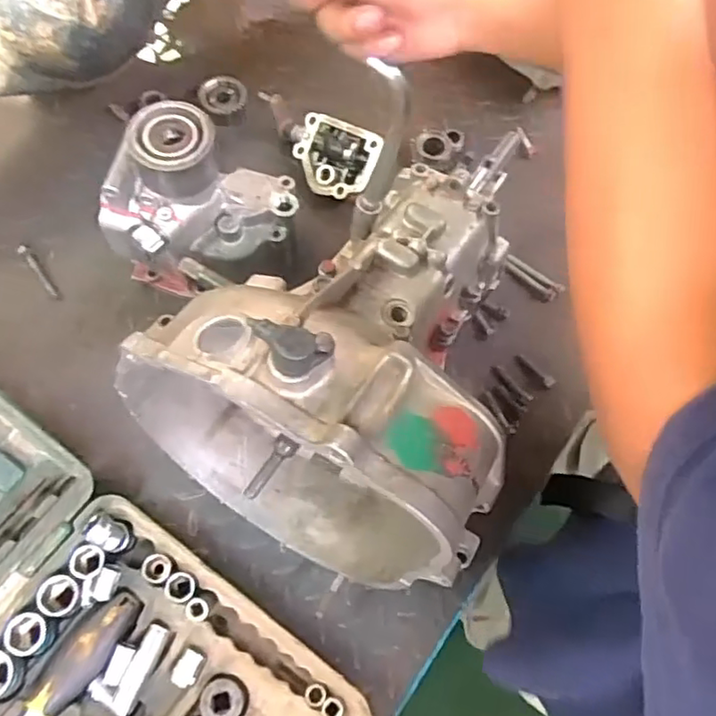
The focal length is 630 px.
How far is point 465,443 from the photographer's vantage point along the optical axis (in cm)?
37.8

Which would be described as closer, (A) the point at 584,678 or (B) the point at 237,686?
(A) the point at 584,678

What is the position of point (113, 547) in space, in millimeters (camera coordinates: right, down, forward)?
(-213, 165, 553)

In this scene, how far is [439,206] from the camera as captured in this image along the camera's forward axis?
53.9cm

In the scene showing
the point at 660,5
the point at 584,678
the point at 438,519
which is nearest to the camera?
the point at 660,5

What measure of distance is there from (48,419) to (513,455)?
46.8cm

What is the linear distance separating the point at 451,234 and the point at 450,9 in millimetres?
201

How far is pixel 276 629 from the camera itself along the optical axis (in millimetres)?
536

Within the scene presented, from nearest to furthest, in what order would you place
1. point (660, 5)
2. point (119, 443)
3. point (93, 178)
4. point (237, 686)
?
point (660, 5) < point (237, 686) < point (119, 443) < point (93, 178)

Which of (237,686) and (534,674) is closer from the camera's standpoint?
(534,674)

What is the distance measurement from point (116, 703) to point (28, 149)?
0.60 meters

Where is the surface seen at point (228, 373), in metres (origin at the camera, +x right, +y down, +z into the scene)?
(-0.078, 0.009, 0.380)

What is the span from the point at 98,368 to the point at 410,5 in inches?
19.05

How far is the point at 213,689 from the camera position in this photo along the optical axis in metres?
0.51

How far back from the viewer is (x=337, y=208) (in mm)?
730

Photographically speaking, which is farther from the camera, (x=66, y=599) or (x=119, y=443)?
(x=119, y=443)

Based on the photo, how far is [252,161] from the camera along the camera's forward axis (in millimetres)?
783

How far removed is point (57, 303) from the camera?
690 millimetres

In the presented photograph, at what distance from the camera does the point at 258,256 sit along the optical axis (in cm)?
63.9

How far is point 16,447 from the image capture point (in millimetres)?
566

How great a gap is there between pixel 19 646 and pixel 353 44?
53.4 centimetres

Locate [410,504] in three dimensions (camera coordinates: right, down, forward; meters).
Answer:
(0.029, 0.080, 0.347)

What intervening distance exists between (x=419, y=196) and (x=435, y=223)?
44 mm
